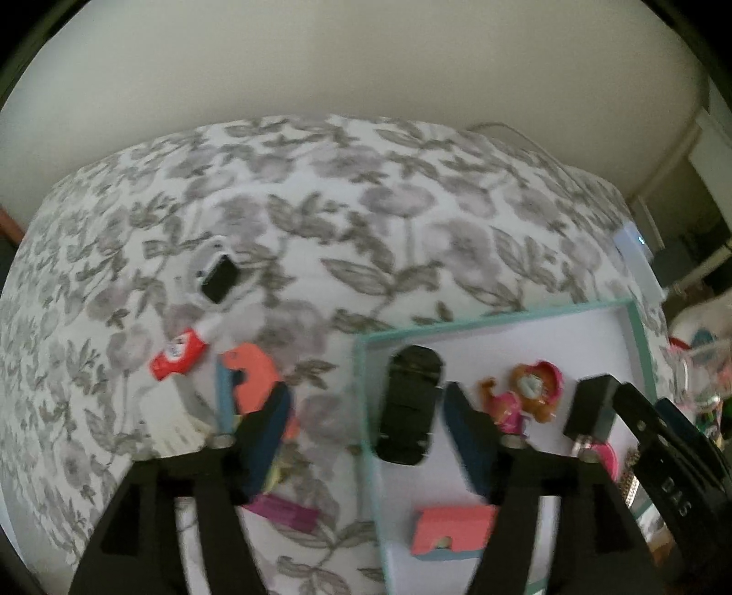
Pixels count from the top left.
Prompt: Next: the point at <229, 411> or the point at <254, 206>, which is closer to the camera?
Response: The point at <229, 411>.

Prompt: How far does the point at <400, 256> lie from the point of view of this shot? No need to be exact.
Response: 227 mm.

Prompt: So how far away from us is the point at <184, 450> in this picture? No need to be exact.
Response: 131 mm.

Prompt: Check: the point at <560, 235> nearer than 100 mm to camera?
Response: No.

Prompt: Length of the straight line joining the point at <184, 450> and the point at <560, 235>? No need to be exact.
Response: 387 mm.

